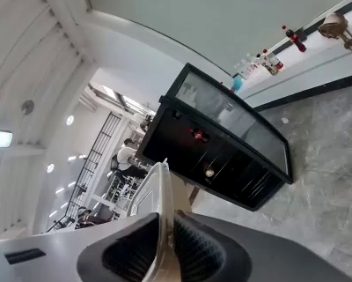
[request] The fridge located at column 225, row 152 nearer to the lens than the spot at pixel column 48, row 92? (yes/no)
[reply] Yes.
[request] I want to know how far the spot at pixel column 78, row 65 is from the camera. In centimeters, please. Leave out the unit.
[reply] 239.8
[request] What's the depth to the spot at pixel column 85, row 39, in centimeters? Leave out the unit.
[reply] 184.2
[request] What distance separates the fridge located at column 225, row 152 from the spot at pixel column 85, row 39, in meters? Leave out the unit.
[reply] 2.988
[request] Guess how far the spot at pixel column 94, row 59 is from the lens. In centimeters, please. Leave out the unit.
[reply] 248.3
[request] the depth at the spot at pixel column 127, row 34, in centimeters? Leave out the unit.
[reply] 153.1
